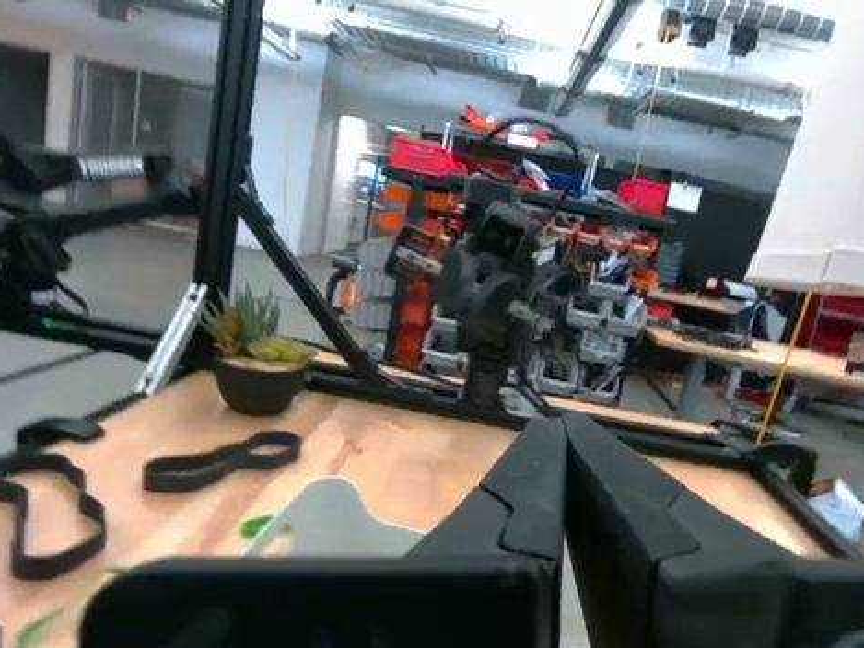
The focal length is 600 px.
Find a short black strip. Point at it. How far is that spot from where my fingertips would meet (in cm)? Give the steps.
Where the fingertips would meet: at (558, 436), depth ≈ 10.9 cm
Short black strip: at (175, 472), depth ≈ 49.0 cm
Forward = object depth - fingertip depth = 49.0 - 10.9 = 38.1 cm
Right of the fingertips ≈ -27.9 cm
Down from the fingertips ≈ 9.5 cm
Distance = sqrt(forward^2 + right^2 + down^2) = sqrt(38.1^2 + (-27.9)^2 + 9.5^2) = 48.2 cm
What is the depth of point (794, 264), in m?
0.286
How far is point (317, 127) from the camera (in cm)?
497.5
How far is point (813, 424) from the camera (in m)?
3.839
